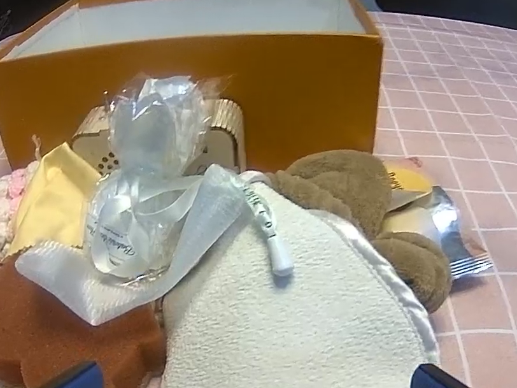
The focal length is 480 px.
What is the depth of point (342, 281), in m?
0.201
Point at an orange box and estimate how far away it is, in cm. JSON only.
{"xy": [296, 49], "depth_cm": 27.9}
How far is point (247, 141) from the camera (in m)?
0.327
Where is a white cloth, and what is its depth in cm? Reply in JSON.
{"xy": [289, 376], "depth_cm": 19.0}
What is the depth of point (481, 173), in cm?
35.9
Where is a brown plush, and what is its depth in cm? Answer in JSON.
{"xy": [27, 336], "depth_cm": 21.5}
